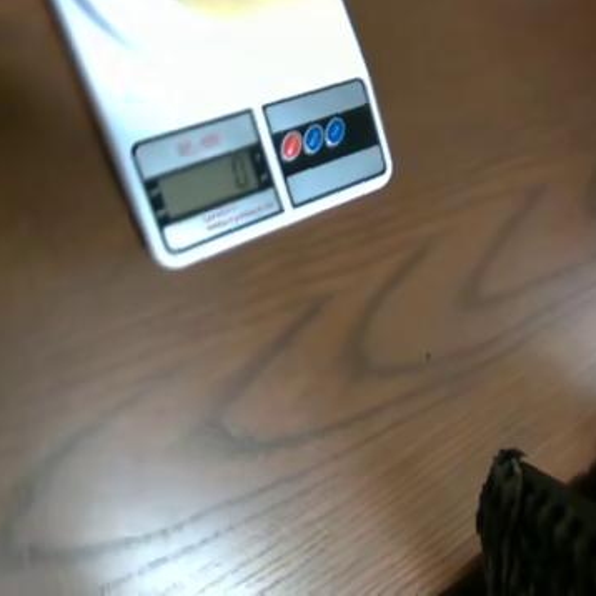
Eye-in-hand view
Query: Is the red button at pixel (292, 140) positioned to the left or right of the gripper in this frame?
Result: right
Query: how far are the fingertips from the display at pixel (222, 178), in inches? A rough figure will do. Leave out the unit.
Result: 8
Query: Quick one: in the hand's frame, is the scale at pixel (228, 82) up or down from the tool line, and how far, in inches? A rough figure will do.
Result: up by 2
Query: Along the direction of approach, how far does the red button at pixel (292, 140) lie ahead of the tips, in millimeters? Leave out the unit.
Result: 223
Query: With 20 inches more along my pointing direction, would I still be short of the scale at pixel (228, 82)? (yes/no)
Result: no
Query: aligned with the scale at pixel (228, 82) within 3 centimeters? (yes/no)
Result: no
